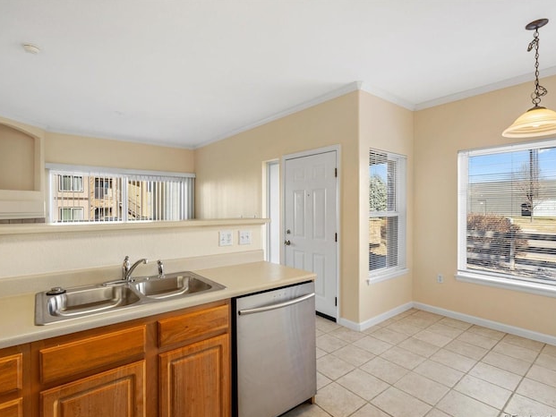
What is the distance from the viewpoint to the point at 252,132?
472cm

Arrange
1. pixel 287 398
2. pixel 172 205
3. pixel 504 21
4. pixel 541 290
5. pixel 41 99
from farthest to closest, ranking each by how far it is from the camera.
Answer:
pixel 172 205
pixel 41 99
pixel 541 290
pixel 504 21
pixel 287 398

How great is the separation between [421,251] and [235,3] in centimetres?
350

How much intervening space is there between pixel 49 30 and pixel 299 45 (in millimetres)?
1923

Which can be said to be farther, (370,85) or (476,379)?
(370,85)

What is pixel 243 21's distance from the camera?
215cm

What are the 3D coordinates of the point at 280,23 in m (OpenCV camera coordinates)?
(0.02, -1.35, 2.17)

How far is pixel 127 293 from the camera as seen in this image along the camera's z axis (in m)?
1.67

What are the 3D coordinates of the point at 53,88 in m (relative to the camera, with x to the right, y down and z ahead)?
(-2.52, -1.35, 3.29)

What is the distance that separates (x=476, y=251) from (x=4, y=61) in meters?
5.24

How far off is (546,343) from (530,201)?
1409mm

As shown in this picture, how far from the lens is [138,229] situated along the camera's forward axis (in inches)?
73.4

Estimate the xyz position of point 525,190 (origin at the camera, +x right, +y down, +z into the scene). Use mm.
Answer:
(2601, -192, 3125)

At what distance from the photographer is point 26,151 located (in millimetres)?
4619

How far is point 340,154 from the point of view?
336 centimetres

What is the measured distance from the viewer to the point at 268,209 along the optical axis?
459 cm

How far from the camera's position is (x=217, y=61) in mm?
2738

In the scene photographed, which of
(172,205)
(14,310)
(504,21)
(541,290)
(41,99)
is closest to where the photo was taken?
(14,310)

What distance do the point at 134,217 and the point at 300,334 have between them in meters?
4.92

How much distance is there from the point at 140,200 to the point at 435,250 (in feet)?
17.2

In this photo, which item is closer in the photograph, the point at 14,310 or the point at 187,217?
the point at 14,310

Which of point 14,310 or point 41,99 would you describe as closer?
point 14,310

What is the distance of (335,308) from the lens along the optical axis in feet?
11.3
